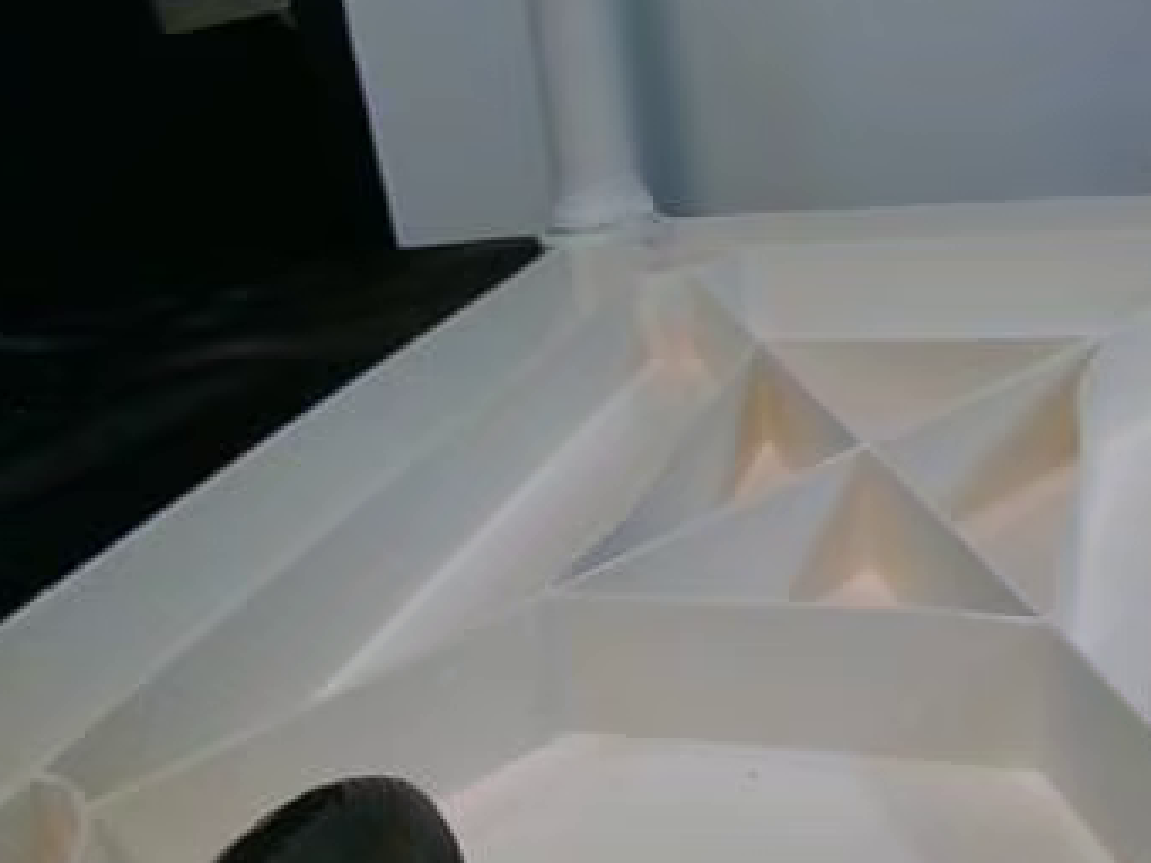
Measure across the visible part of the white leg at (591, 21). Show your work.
Physical span: about 3.6 cm
Edges: (537, 28), (621, 18)
Span in pixels = sqrt((621 - 537)^2 + (28 - 18)^2) = 85 px
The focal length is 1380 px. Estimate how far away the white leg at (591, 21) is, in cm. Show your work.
Depth = focal length * physical span / span in pixels = 1380 * 3.6 / 85 = 58.4 cm
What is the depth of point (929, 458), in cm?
37.0
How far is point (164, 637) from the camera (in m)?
0.315
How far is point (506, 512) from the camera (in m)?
0.418
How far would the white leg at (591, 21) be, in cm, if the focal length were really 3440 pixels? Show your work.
Depth = focal length * physical span / span in pixels = 3440 * 3.6 / 85 = 145.7 cm
